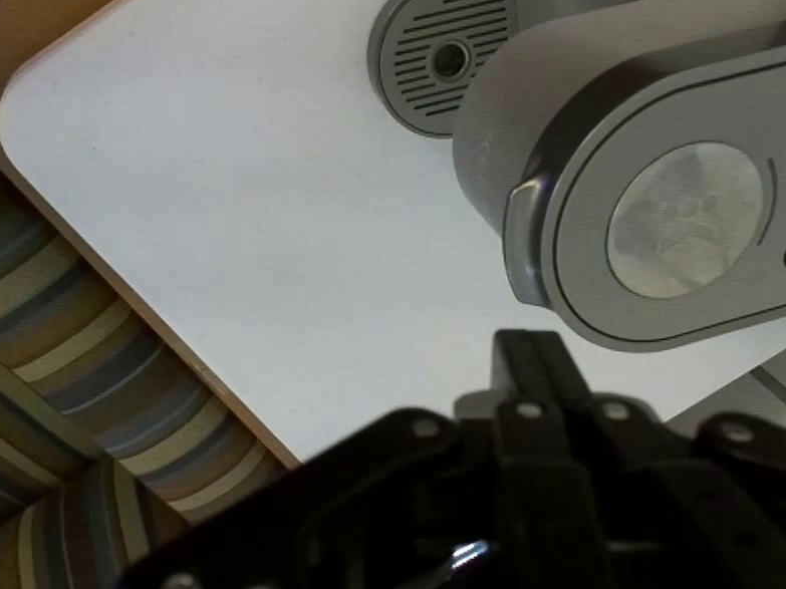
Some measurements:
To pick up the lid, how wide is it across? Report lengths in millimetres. 61 mm.
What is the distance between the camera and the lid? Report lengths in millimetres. 265 mm.
